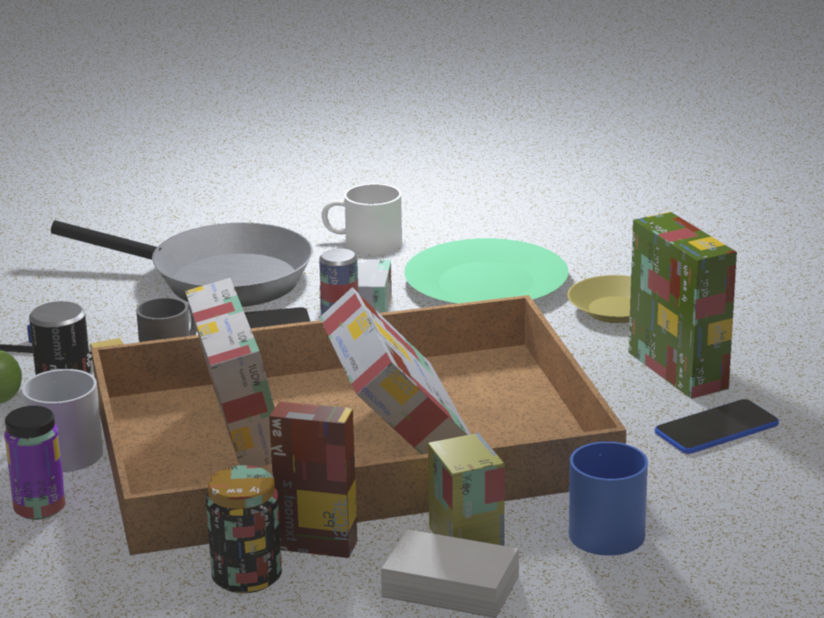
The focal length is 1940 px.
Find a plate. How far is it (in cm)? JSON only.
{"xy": [485, 270], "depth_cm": 292.6}
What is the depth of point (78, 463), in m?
2.41
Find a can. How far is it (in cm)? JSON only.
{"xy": [59, 337], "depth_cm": 254.9}
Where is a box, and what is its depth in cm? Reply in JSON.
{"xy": [315, 478], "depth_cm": 218.2}
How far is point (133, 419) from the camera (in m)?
2.52
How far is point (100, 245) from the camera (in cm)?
293.5
